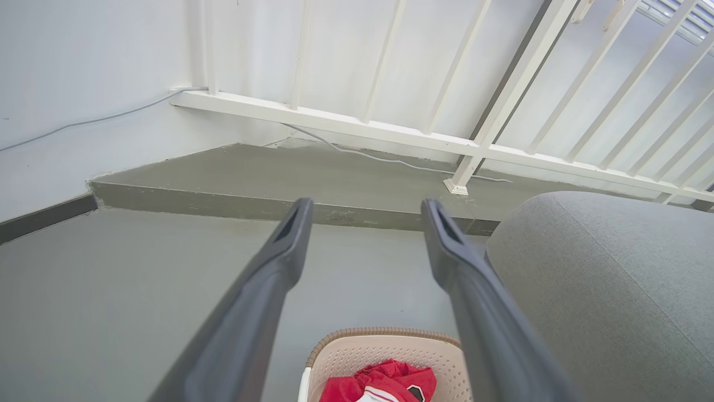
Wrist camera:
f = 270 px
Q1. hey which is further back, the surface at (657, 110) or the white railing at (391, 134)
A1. the surface at (657, 110)

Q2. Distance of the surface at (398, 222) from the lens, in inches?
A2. 31.6 in

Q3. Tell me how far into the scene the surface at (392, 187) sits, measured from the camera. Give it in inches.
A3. 34.1 in

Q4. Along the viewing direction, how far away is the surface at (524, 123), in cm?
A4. 100.8 cm

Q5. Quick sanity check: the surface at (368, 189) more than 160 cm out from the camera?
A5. no

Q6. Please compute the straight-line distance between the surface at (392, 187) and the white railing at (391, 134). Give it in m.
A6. 0.182 m

